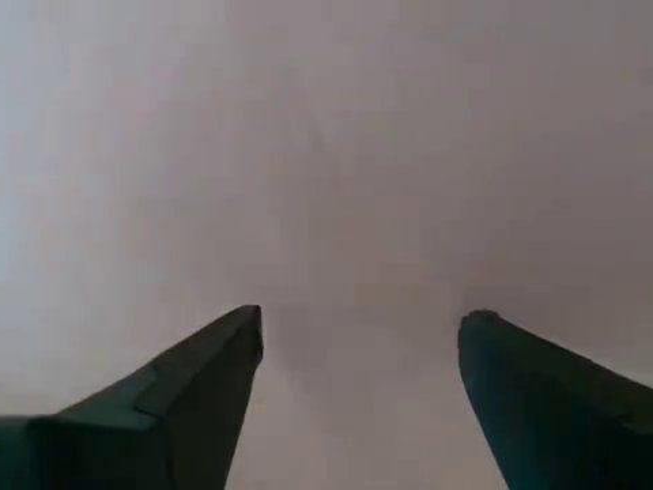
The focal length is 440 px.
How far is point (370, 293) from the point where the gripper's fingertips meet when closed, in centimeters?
1.0

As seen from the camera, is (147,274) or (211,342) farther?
(147,274)

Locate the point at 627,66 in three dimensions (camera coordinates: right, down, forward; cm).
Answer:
(5.4, -3.2, 8.0)

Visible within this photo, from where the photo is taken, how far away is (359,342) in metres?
0.111

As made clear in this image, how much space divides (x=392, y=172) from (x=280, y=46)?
3.4 cm

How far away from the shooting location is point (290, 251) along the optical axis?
10.4 cm

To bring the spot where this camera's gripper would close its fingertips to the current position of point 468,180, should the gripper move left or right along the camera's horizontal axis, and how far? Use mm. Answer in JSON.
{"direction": "right", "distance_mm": 23}

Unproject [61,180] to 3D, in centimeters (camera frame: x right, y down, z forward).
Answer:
(-6.5, -1.6, 10.5)

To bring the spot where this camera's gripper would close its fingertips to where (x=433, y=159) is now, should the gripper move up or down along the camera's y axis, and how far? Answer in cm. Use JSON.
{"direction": "up", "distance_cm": 3.7}

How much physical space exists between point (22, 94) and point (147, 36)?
1.38 inches

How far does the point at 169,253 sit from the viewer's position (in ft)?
0.358

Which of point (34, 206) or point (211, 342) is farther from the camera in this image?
point (34, 206)

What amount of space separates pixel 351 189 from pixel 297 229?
16 millimetres

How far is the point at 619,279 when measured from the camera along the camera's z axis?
96 mm

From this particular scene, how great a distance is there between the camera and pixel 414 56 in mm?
84

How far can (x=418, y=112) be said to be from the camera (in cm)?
8.8

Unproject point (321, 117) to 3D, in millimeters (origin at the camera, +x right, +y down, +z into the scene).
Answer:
(-1, -26, 91)

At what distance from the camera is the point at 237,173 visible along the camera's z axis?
0.098 meters

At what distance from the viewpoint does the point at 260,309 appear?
10.8 centimetres

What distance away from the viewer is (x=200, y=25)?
0.285ft

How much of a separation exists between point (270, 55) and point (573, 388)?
0.079 m

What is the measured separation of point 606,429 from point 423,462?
0.250 feet

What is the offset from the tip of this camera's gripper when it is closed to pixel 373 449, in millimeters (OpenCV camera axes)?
(7, 38, 15)

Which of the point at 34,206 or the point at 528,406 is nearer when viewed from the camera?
the point at 528,406
